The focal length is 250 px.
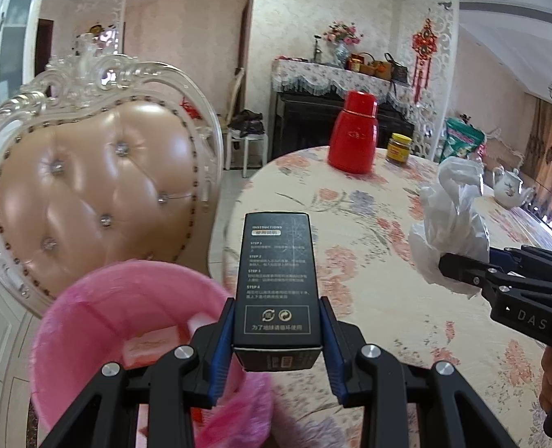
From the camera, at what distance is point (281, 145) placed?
2.35 metres

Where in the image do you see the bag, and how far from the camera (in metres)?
[450,228], 0.142 metres

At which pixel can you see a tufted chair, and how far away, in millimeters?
(90, 195), 334 millimeters

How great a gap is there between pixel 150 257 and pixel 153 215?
9.9 cm

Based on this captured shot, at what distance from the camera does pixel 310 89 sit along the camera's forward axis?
219.3 cm

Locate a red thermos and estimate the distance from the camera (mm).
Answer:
(355, 131), 631 mm

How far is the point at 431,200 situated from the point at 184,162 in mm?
440

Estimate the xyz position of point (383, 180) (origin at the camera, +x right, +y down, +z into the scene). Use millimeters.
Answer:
(306, -129, 672)

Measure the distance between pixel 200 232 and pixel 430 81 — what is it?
2793 mm

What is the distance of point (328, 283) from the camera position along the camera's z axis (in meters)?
0.32

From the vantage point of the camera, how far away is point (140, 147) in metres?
0.39

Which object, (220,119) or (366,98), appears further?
(220,119)

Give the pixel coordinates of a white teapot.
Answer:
[510, 185]

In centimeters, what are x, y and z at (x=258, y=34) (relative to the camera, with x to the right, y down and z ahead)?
(-17.9, -198.9, 207.2)

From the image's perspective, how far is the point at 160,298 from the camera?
0.28m

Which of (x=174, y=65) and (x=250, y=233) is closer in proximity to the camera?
(x=250, y=233)

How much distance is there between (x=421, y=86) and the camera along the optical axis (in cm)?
213.9

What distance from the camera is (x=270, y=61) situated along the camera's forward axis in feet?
7.40

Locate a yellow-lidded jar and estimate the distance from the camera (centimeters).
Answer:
[399,148], 80.7 centimeters

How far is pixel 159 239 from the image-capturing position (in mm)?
470

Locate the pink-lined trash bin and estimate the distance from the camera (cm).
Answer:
[87, 313], 22.6 cm

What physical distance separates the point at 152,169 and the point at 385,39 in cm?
319.7

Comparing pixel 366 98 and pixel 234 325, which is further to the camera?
pixel 366 98
